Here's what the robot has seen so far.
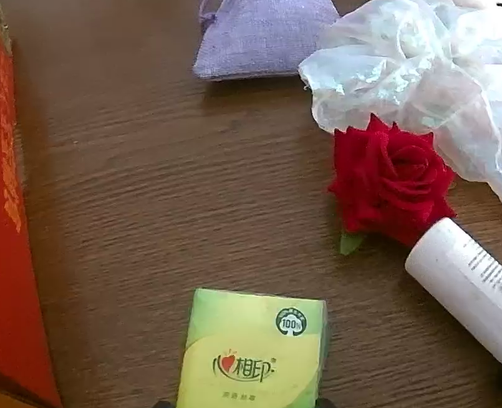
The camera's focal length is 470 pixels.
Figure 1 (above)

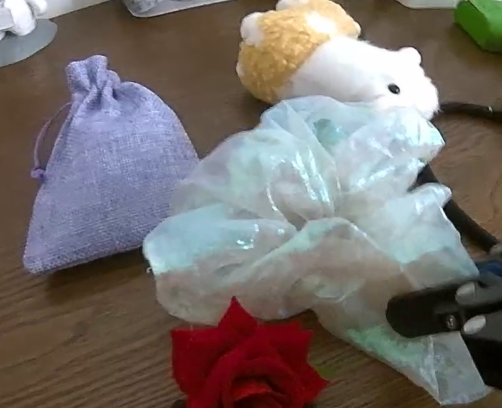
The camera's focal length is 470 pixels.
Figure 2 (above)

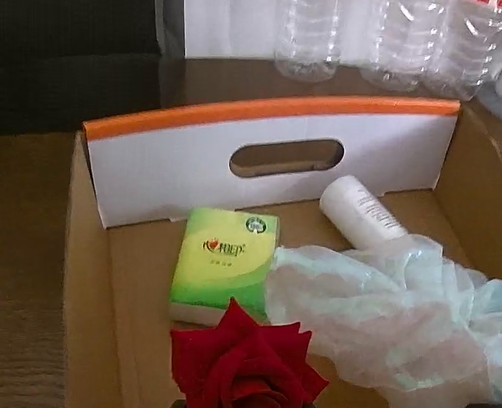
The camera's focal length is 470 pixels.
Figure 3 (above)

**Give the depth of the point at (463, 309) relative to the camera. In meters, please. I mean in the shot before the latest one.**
0.130 m

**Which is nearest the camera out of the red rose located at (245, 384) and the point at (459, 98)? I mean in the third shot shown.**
the red rose located at (245, 384)

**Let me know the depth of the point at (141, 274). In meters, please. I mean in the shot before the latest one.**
0.208 m

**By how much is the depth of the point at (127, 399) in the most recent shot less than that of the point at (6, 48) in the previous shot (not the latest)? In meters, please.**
0.162 m

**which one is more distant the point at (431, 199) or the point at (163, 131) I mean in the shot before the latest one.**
the point at (163, 131)

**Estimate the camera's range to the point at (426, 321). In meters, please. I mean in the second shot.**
0.150 m

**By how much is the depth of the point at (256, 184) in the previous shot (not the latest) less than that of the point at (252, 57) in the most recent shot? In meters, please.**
0.265 m

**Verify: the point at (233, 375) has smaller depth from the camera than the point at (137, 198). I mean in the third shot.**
yes

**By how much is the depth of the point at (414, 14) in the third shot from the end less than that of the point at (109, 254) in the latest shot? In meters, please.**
0.035 m

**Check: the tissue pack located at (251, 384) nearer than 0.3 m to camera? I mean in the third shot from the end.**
yes

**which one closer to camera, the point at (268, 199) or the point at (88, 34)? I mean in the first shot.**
the point at (268, 199)

